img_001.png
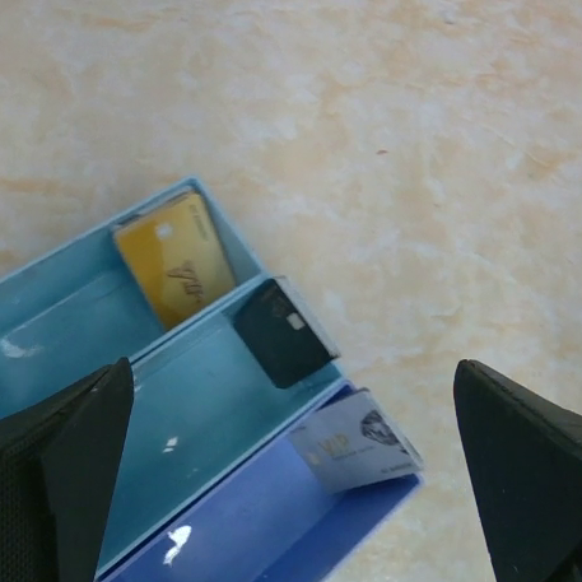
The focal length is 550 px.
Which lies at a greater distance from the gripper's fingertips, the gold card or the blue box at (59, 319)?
blue box
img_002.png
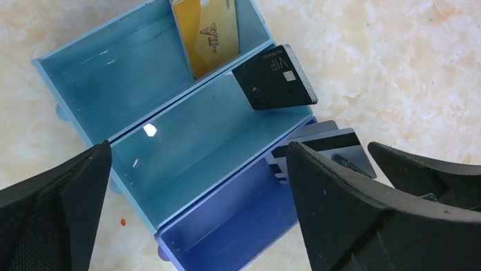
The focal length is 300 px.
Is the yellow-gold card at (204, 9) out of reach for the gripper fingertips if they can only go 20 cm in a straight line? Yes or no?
No.
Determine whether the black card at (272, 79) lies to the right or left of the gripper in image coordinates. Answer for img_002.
right
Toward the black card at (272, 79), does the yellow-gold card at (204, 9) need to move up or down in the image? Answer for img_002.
down
